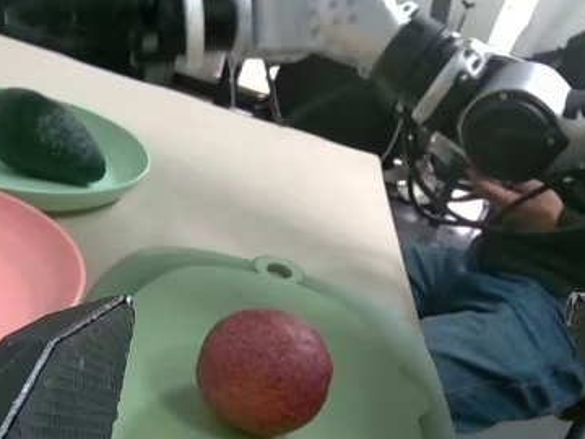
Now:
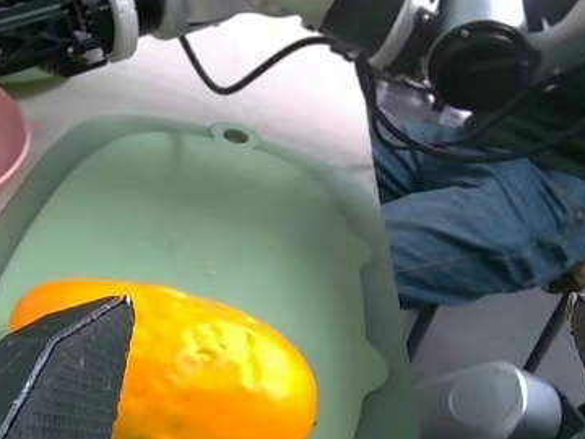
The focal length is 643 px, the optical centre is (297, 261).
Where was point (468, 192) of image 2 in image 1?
[483, 317]
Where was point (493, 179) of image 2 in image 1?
[507, 305]
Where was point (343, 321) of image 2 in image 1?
out of view
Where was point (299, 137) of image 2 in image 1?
[340, 272]
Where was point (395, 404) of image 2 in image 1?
out of view
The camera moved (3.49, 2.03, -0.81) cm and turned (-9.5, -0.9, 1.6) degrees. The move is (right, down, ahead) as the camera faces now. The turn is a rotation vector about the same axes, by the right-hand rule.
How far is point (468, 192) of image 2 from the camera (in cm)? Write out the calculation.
In image 1: (483, 317)
Lens distortion: small
With the camera's turn undone = (483, 317) rotated by (9.5, 0.9, -1.6) degrees = (494, 205)
Shift in x = 494 - 468 = 26 px
Pixels from centre = 494 - 297 = 197 px
Depth = (focal length · move right - pixels from centre · move ahead) / shift = (643 · 3.49 - 197 · (-0.81)) / 26 = (2244.07 - (-159.57)) / 26 = 2403.64 / 26 = 92.4 cm
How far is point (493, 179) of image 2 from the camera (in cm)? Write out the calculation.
In image 1: (507, 305)
Lens distortion: small
With the camera's turn undone = (507, 305) rotated by (9.5, 0.9, -1.6) degrees = (519, 192)
Shift in x = 519 - 493 = 26 px
Pixels from centre = 519 - 297 = 222 px
Depth = (focal length · move right - pixels from centre · move ahead) / shift = (643 · 3.49 - 222 · (-0.81)) / 26 = (2244.07 - (-179.82)) / 26 = 2423.89 / 26 = 93.2 cm
